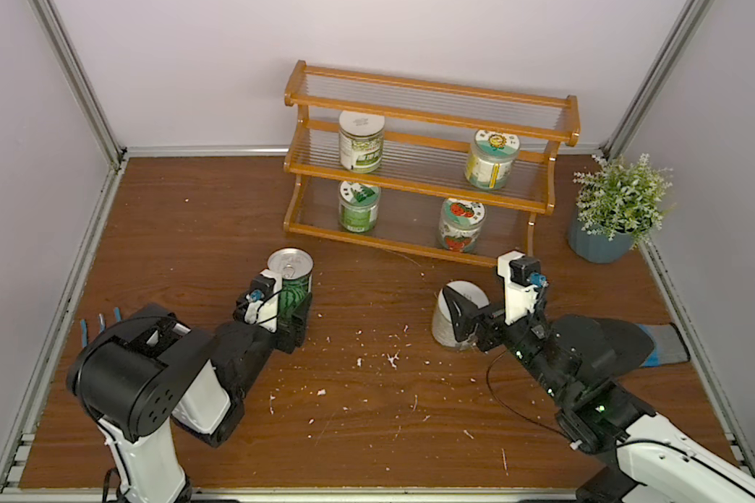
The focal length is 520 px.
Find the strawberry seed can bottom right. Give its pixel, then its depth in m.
(459, 230), 0.985 m
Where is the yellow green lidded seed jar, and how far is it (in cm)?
(492, 158), 90.6 cm
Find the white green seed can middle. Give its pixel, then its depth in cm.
(361, 133), 91.9 cm
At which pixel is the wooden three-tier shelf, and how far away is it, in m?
(431, 170), 0.990 m
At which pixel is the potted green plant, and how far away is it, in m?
(618, 207), 0.900 m
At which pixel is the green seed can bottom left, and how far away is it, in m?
(359, 203), 1.012 m
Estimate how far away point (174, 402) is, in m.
0.53
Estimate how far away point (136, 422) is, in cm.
47.7
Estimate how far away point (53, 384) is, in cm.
91.0
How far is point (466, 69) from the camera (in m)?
1.08
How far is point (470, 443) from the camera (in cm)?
82.4
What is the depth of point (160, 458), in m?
0.59
